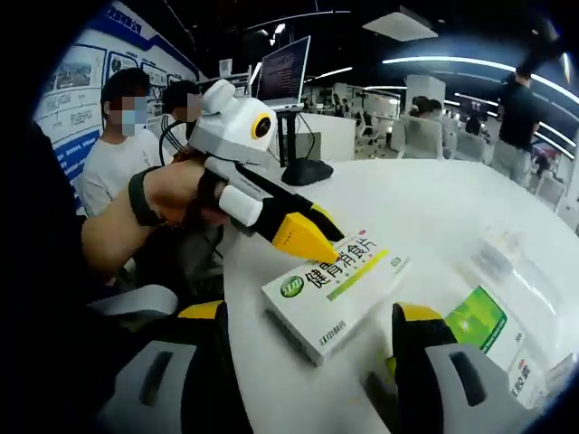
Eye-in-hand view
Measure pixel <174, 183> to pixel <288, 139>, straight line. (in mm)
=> 664 millimeters
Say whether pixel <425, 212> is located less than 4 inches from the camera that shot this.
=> no
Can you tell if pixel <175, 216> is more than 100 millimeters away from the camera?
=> yes
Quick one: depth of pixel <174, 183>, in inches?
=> 5.9 inches
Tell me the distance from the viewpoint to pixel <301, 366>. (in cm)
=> 10.3 centimeters
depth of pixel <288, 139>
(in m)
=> 0.739 meters
